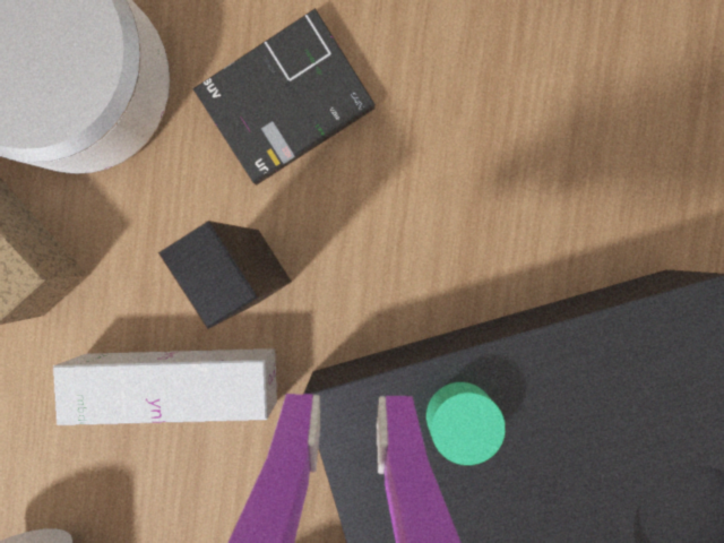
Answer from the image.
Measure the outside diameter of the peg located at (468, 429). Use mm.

27

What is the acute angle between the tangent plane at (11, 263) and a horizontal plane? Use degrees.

0

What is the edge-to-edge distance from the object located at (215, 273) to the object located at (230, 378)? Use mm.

22

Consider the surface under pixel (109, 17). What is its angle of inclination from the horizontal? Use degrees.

0

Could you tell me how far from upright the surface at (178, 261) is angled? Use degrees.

90

